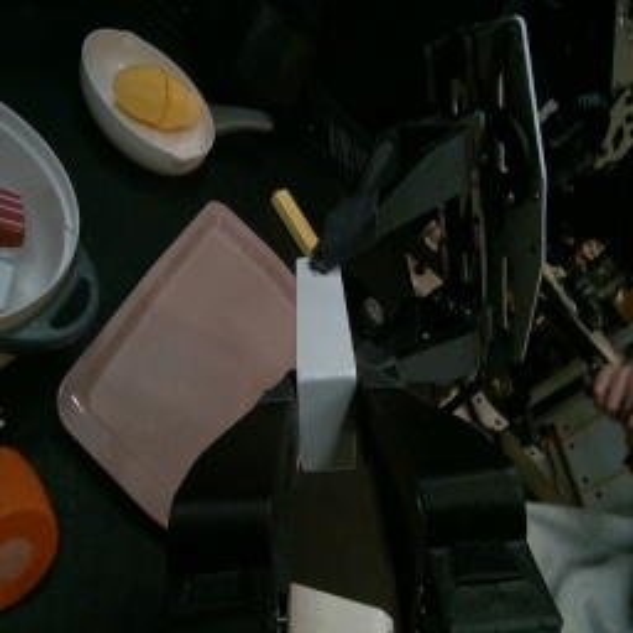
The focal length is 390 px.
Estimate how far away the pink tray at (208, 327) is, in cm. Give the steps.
Real size: about 22.1 cm
Edges: (101, 466), (273, 255)
Apparent size = sqrt((273 - 101)^2 + (466 - 255)^2) = 272 px
Depth = focal length * real size / apparent size = 390 * 22.1 / 272 = 31.7 cm
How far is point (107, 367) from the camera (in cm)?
24.5
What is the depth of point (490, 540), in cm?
7.2
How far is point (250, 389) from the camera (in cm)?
31.5
